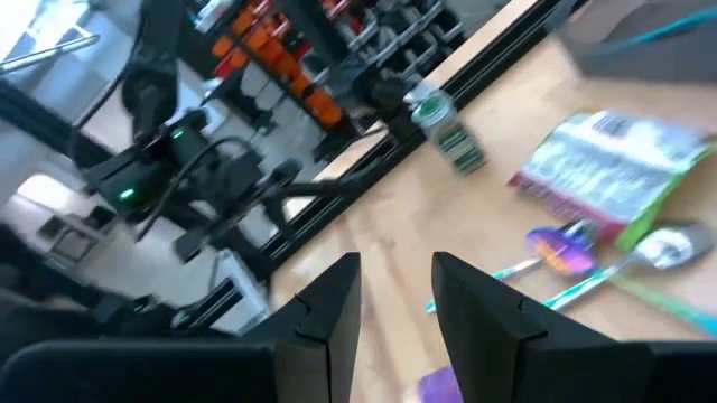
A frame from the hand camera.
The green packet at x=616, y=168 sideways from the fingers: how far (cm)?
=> Right: 21.4 centimetres
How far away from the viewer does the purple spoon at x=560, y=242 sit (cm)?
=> About 30.9 centimetres
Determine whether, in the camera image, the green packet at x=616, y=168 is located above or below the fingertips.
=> Above
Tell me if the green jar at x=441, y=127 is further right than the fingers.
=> Yes
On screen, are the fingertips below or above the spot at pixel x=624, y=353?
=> Above
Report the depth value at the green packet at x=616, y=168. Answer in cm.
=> About 31.6 centimetres
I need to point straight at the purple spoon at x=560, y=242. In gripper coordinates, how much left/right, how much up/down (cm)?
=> Right: 16.1 centimetres / down: 8.4 centimetres
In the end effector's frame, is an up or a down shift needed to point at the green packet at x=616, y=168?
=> Down
